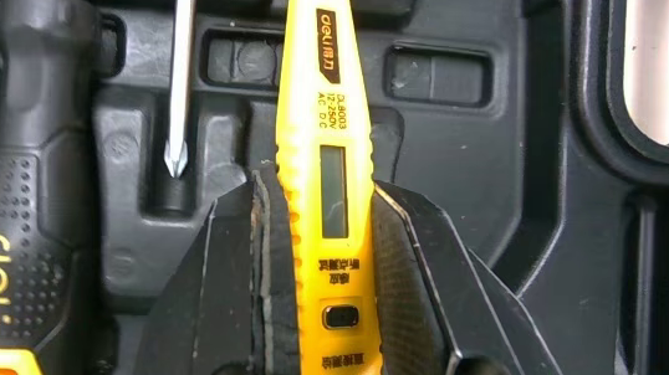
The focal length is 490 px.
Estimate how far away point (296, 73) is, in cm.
9.4
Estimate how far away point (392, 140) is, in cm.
11.2
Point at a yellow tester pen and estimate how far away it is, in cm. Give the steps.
Pixel: (326, 164)
Edges: (279, 171), (372, 165)
Size in pixels = √((372 - 279)² + (171 - 165)²) = 93 px
Physical size ≈ 1.8 cm
Depth = focal length × physical size / size in pixels = 490 × 1.8 / 93 = 9.5 cm
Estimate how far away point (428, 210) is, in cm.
8.0
